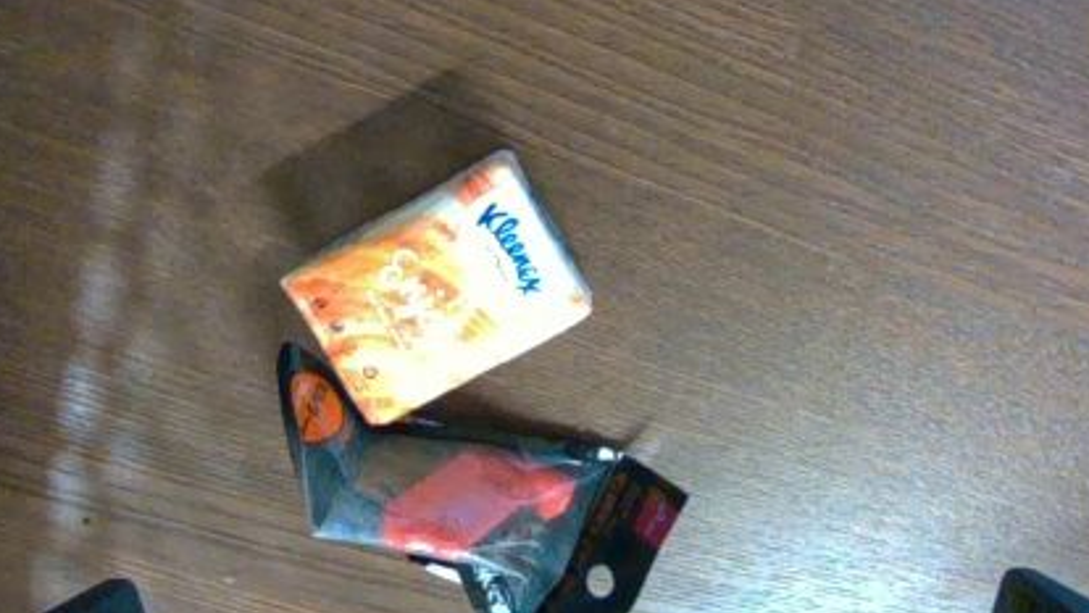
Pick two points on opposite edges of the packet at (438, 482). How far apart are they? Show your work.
Actual size ~ 12.9 cm
Edges: (279, 379), (630, 606)
Apparent size = sqrt((630 - 279)**2 + (606 - 379)**2) = 418 px
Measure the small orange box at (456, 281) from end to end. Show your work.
Actual size ~ 7.5 cm
Edges: (328, 355), (552, 228)
Apparent size = sqrt((552 - 328)**2 + (355 - 228)**2) = 257 px
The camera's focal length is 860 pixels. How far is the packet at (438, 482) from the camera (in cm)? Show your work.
Distance = focal length * actual size / apparent size = 860 * 12.9 / 418 = 26.5 cm
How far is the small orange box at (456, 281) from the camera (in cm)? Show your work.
Distance = focal length * actual size / apparent size = 860 * 7.5 / 257 = 25.1 cm
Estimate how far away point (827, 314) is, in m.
0.278
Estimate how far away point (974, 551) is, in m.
0.302
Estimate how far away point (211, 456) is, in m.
0.285
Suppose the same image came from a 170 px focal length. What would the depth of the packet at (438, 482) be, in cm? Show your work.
Distance = focal length * actual size / apparent size = 170 * 12.9 / 418 = 5.2 cm
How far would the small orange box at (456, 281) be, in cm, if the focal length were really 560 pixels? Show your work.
Distance = focal length * actual size / apparent size = 560 * 7.5 / 257 = 16.3 cm
